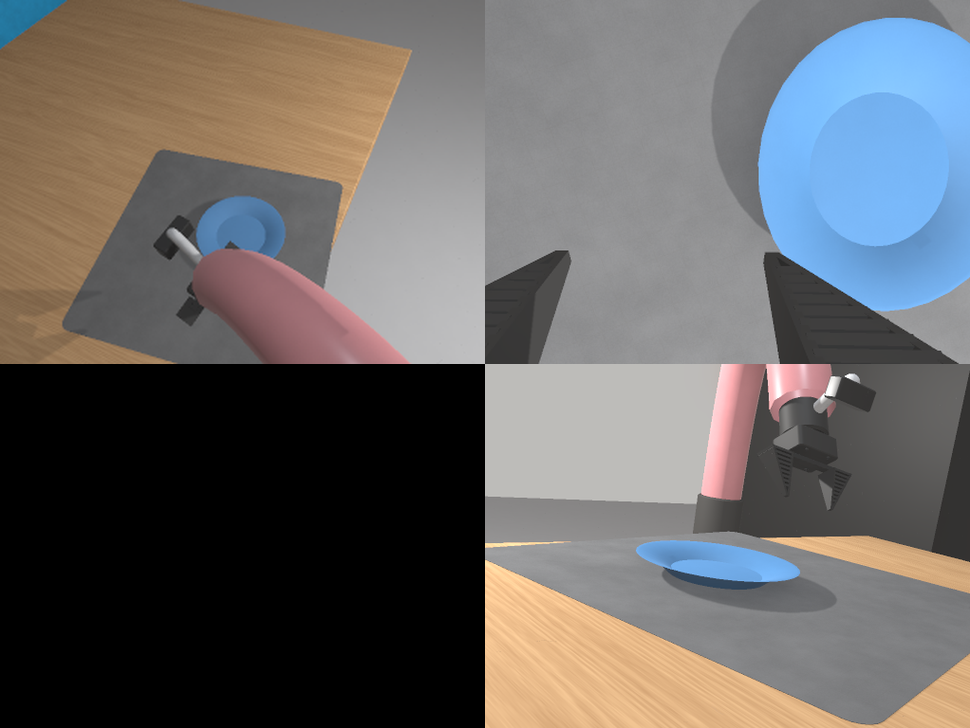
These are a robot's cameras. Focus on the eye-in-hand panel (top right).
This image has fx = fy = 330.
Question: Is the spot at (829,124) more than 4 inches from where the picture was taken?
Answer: Yes

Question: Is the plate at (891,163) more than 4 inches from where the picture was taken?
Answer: Yes

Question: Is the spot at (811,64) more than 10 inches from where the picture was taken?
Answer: No

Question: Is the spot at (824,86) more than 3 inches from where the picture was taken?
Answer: Yes

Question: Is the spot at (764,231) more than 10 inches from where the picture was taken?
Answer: No

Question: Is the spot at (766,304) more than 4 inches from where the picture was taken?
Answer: Yes

